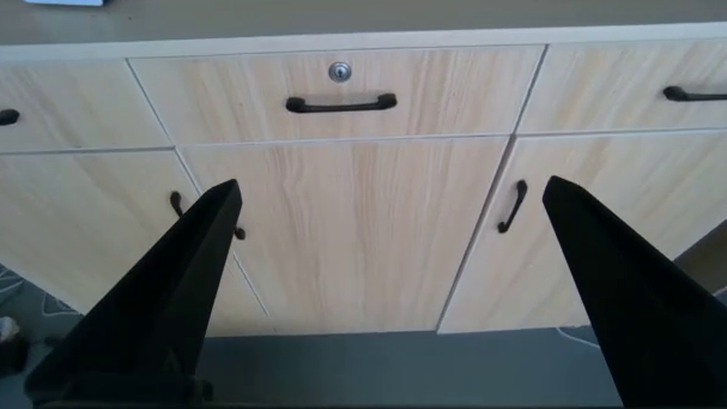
the surface at column 380, row 356 depth from viewpoint	1105 millimeters
farther from lens, the surface at column 440, row 102 or the surface at column 225, row 385	the surface at column 225, row 385
Distance (the surface at column 375, row 289, the surface at column 440, row 102)	523 millimeters
less depth (the surface at column 375, row 289 vs the surface at column 8, row 394)	the surface at column 375, row 289
viewer distance to the surface at column 494, row 56	417 millimeters
distance camera to the surface at column 501, row 272	842 millimeters
